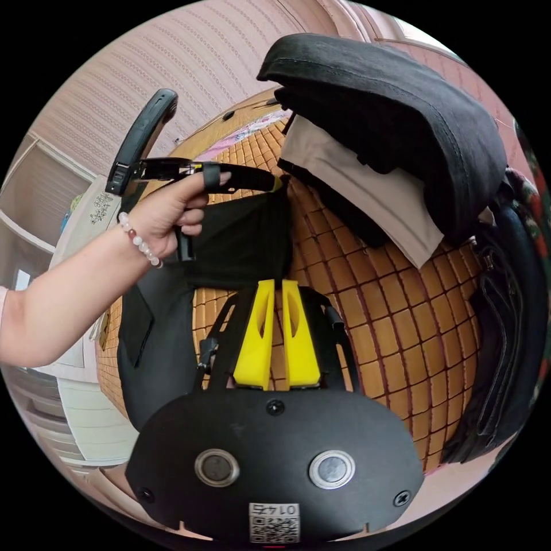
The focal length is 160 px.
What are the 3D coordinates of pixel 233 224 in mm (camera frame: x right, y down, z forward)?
(-77, -101, 269)

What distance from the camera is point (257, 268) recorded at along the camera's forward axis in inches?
8.72

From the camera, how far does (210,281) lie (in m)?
0.249

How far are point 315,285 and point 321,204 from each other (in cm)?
12.0

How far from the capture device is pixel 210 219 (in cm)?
29.9

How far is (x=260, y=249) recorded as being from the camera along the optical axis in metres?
0.229

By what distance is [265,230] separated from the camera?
234 millimetres

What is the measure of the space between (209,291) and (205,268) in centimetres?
4.2

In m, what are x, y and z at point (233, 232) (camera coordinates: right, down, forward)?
(-0.075, -0.083, 0.263)

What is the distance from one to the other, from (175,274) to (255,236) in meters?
0.202

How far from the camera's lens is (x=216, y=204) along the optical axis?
0.308m

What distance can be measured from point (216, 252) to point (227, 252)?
27 mm

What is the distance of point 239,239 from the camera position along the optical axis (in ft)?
0.829

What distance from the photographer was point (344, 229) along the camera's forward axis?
0.192m

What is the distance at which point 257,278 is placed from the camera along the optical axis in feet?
0.712

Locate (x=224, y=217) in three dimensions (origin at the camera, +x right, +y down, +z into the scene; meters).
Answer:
(-0.101, -0.121, 0.284)

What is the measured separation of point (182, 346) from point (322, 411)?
28.9cm

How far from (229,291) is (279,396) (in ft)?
0.675

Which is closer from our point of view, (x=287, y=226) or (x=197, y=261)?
(x=287, y=226)
